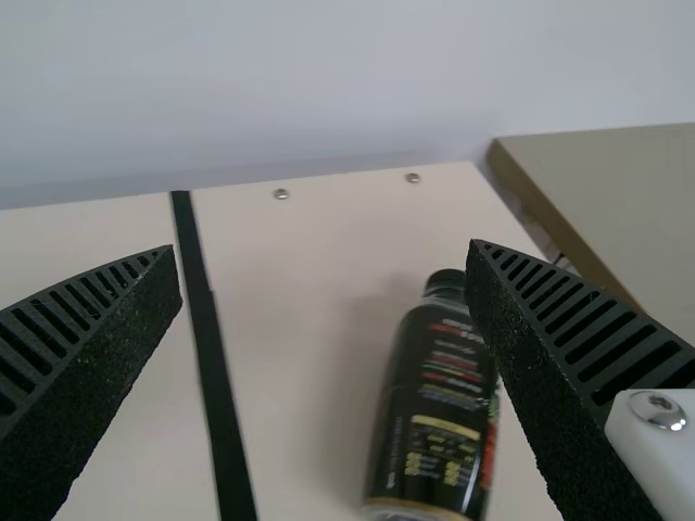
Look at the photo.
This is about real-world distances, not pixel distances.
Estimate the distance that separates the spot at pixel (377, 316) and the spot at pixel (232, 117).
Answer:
231 mm
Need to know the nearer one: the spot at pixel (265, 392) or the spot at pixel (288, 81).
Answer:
The spot at pixel (265, 392)
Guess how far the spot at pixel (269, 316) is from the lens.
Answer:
314 mm
